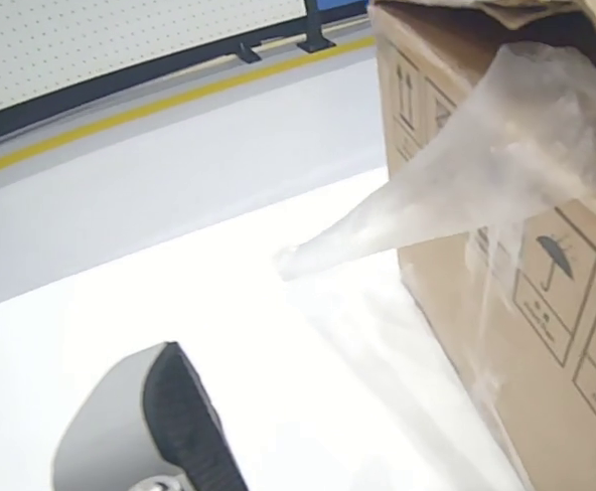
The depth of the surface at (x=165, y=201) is 1718 millimeters.
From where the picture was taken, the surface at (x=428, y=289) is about 270 millimeters away.
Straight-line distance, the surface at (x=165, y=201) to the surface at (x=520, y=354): 1633 millimeters.
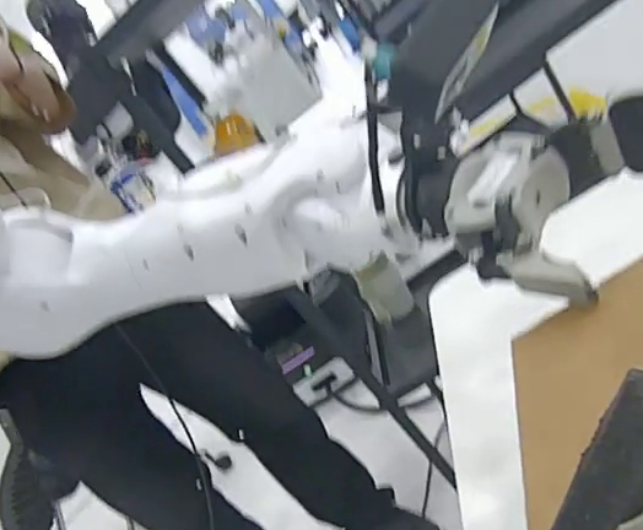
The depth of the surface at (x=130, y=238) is 521 millimeters.
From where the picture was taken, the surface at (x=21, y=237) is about 545 millimeters away.
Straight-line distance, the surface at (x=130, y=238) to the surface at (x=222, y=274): 86 millimeters.
